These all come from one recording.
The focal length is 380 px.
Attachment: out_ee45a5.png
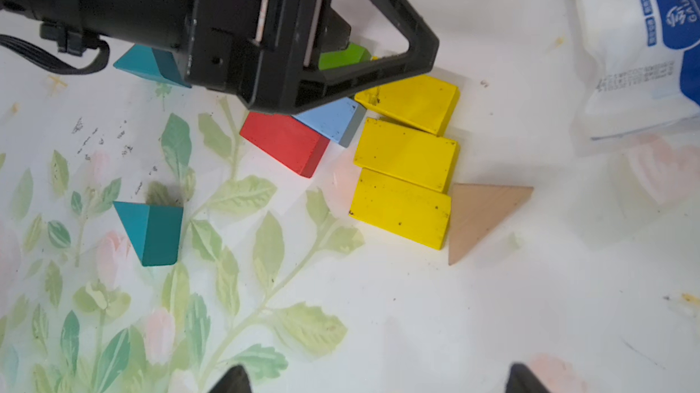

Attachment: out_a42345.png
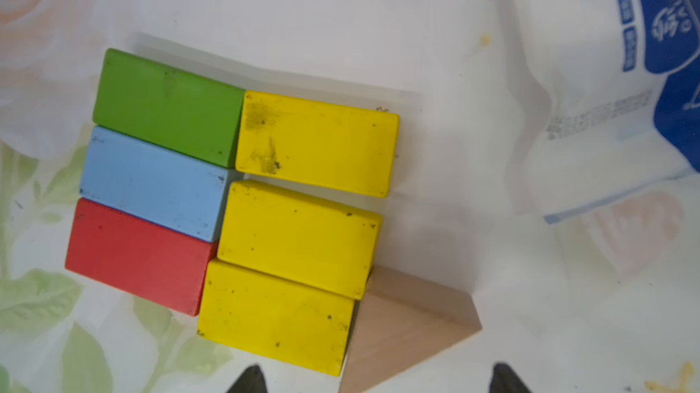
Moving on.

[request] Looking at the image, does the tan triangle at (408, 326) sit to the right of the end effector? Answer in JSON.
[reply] {"result": true}
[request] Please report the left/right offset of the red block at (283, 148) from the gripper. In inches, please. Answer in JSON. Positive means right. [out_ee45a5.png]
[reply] {"right_in": -2.6}
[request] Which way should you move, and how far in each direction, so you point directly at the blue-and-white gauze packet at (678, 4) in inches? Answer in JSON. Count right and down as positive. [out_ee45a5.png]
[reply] {"right_in": 5.6, "down_in": -2.8}
